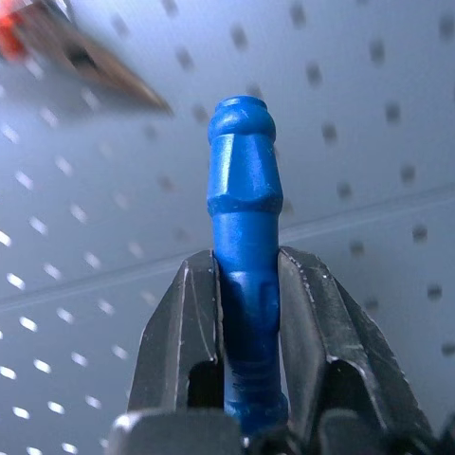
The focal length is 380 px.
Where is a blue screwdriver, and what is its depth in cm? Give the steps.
Pixel: (243, 189)
Edge pixels: (242, 96), (250, 433)
Apparent span = sqrt((250 - 242)**2 + (433 - 96)**2) = 337 px
Physical span ~ 8.7 cm
Distance from the camera = focal length * physical span / apparent span = 380 * 8.7 / 337 = 9.8 cm
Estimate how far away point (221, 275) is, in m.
0.092
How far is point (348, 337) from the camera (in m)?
0.067
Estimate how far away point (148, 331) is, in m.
0.072
